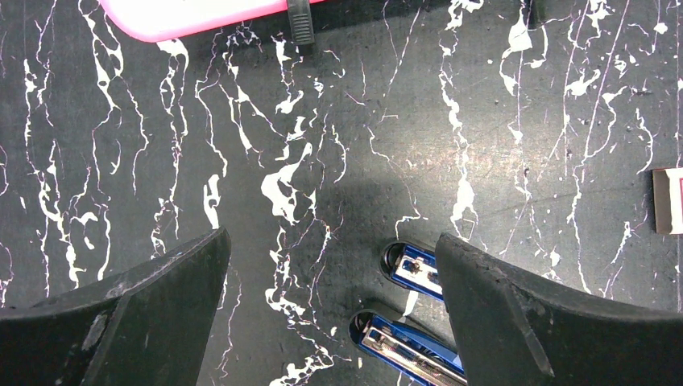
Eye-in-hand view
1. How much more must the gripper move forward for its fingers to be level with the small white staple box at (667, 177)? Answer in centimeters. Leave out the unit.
5.5
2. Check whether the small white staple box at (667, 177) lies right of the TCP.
yes
